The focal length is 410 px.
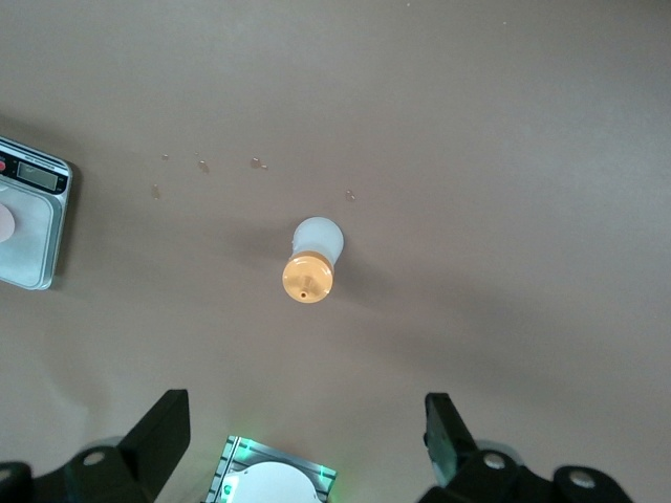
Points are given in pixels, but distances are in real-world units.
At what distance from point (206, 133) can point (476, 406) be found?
22.57 inches

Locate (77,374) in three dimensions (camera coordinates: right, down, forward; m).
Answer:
(-0.432, 0.200, 0.664)

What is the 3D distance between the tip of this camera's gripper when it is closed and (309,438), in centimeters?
56.8

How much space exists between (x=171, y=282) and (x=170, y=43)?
329mm

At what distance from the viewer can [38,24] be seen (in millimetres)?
519

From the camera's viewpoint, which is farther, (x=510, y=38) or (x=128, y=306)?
(x=128, y=306)

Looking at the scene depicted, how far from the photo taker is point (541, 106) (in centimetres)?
51.2

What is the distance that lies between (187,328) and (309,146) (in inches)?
13.29

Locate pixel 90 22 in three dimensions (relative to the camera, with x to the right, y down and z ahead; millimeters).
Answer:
(-317, -296, 515)

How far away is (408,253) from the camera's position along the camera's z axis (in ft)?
1.888

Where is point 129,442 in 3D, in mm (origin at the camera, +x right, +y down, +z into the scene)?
(-59, 54, 114)

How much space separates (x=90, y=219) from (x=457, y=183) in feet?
1.725

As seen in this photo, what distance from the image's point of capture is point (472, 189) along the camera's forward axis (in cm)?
54.6

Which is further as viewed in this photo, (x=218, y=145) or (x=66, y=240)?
(x=66, y=240)

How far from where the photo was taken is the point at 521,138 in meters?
0.524

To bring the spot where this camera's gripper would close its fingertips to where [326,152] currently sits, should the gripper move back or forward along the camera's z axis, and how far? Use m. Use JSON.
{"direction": "forward", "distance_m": 0.380}

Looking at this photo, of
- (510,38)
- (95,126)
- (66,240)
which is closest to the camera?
(510,38)

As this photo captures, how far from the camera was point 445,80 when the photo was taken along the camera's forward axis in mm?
510

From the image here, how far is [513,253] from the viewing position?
0.567 meters

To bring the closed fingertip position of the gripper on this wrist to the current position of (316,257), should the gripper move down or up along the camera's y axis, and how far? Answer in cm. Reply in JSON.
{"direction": "up", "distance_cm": 5.6}

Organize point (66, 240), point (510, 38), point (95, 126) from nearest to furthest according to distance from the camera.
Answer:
point (510, 38), point (95, 126), point (66, 240)

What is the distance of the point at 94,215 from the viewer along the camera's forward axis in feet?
1.923

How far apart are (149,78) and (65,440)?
629mm

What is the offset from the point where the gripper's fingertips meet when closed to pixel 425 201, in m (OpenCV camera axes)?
(0.129, -0.130, 0.390)

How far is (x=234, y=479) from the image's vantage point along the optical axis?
68.6 cm

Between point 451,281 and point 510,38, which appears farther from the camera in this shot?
point 451,281

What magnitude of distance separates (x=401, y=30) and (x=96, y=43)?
1.283ft
